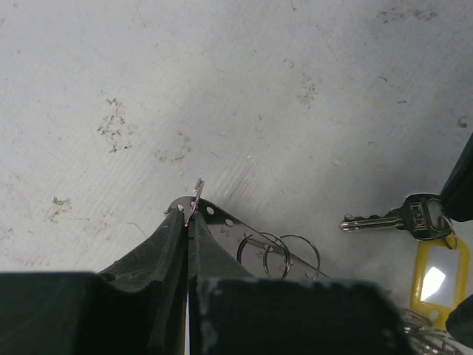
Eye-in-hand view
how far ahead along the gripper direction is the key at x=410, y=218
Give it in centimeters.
1.1 cm
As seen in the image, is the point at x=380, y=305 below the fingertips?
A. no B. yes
B
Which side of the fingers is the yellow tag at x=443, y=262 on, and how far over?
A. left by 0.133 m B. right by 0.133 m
B
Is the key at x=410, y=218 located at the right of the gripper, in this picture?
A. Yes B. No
A
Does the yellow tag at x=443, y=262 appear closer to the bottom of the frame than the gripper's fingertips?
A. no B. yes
B
